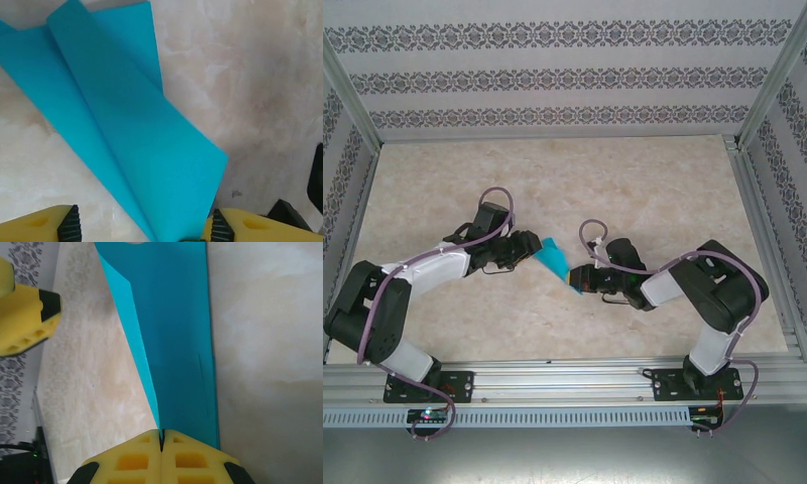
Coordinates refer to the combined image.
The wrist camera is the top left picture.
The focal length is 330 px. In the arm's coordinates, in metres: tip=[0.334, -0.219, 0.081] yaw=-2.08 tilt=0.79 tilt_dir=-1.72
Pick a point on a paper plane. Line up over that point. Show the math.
Paper plane: pixel (124, 142)
Going straight down, the gripper lands at: (41, 159)
Offset right in the image ≈ 0.033 m
Offset up in the image ≈ 0.004 m
Image right, in the arm's axes = (cos(yaw), sin(yaw)) = (cos(-2.08), sin(-2.08)) = (-0.487, -0.873)
Image up, in the arm's axes = (-sin(yaw), cos(yaw)) = (0.873, -0.487)
Move = offset right × image right + offset up × image up = 0.033 × (-0.487, -0.873) + 0.004 × (0.873, -0.487) = (-0.013, -0.031) m
New position = tip + move = (0.334, -0.219) + (-0.013, -0.031) = (0.321, -0.250) m
Distance to move = √((-0.013)² + (-0.031)²) = 0.034 m
Lined up before the move (within 0.02 m)? 0.034 ≥ 0.02, so no
